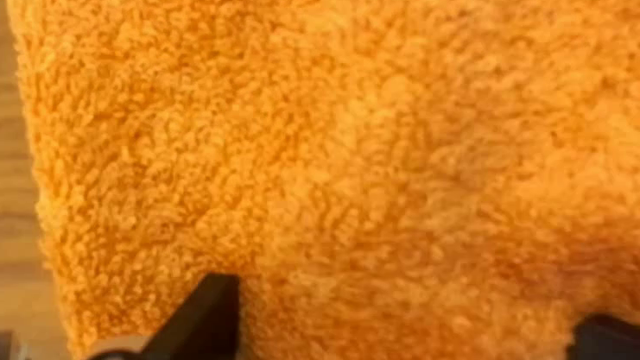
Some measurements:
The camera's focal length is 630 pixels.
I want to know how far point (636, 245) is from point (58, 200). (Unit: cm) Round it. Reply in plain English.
roughly 14 centimeters
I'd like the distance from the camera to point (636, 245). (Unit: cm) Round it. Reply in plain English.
Point (636, 245) sits about 14 centimeters away.
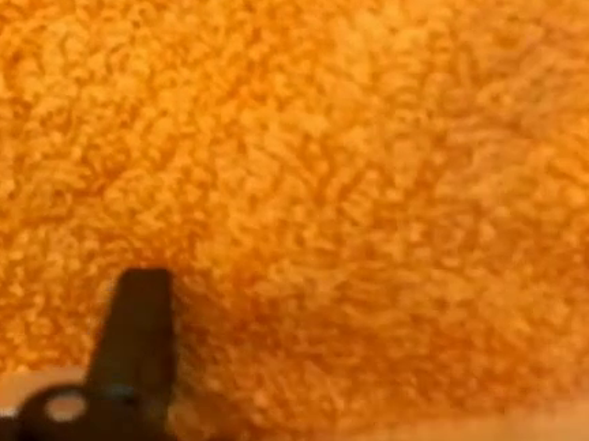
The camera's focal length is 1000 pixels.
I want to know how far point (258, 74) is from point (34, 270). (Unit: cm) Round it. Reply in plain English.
roughly 5 centimeters
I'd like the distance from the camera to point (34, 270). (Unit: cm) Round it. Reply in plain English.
Point (34, 270) sits about 18 centimeters away.
